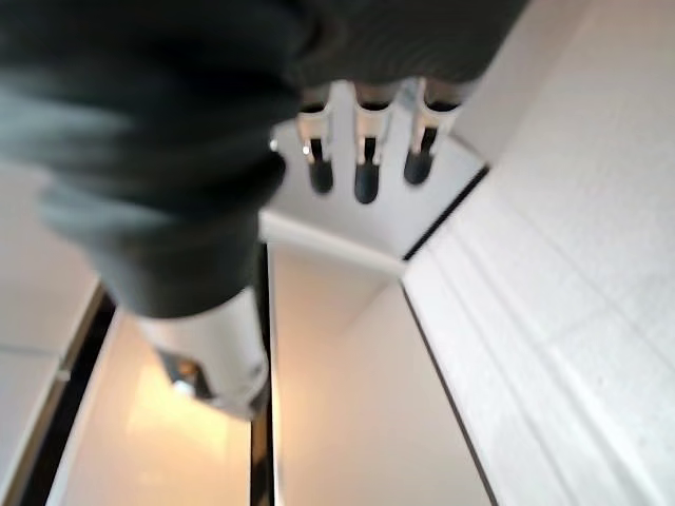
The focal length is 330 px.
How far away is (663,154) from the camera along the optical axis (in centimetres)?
58.9

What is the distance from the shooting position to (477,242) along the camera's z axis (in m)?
0.931

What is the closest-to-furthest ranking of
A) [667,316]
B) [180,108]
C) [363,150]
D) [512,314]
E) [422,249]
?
[180,108] → [363,150] → [667,316] → [512,314] → [422,249]

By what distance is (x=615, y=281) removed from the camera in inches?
24.83

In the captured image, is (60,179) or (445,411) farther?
(445,411)

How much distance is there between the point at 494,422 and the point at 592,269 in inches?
16.17

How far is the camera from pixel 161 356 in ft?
0.258

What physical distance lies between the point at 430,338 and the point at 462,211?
39.7cm

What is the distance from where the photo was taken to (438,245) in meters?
1.055

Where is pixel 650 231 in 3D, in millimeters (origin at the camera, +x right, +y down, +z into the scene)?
(589, -68, 592)

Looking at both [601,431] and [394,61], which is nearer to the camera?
[394,61]

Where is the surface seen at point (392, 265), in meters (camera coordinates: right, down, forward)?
(0.242, -0.014, 1.126)

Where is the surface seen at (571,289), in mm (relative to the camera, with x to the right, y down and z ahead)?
(522, 42, 699)

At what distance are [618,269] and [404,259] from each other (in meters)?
0.581

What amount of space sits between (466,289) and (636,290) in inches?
14.61

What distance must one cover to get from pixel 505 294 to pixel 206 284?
2.958 feet

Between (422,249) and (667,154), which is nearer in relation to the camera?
(667,154)

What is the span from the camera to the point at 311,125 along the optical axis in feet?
0.441

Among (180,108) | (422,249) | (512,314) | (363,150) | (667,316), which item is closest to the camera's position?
(180,108)

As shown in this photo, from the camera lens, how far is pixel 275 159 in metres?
0.061

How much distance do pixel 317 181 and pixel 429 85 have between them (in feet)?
0.300

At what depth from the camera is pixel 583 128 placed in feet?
2.380

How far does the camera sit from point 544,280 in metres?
0.751
